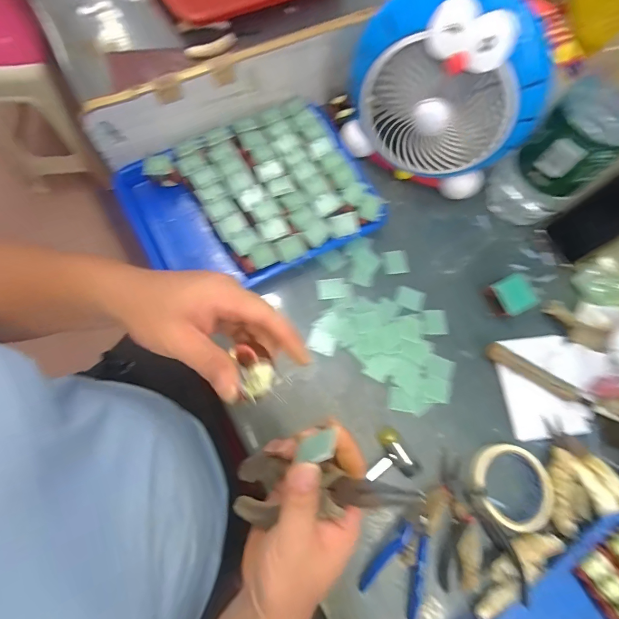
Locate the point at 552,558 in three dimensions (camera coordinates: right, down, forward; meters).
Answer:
(0.282, 0.290, 0.439)

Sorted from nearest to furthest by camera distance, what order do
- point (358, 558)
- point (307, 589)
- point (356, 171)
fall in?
point (307, 589), point (358, 558), point (356, 171)

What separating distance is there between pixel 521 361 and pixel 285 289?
331mm

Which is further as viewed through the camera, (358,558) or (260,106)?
(260,106)

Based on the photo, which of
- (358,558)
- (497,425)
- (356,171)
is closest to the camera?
(358,558)

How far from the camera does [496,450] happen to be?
47.2 cm

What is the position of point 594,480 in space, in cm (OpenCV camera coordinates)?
(35.7, 21.4, 47.3)

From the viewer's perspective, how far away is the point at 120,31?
67.0 cm

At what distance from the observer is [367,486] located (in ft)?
0.878

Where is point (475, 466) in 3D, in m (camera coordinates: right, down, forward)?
(0.206, 0.195, 0.470)

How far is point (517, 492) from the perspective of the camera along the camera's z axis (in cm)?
47.3

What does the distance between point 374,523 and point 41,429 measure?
0.367m

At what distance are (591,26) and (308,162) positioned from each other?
0.516 meters

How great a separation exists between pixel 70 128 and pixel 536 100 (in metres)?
1.214

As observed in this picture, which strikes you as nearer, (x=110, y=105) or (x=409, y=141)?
(x=110, y=105)

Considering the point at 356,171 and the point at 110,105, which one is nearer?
the point at 110,105

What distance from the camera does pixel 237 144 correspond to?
54.6 centimetres

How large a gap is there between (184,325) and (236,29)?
0.667 m

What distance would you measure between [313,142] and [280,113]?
68mm

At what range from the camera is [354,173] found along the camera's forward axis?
55.1 centimetres

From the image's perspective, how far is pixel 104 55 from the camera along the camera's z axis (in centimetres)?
62.5

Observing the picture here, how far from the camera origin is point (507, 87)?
43.3cm

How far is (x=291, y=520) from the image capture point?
0.261 metres
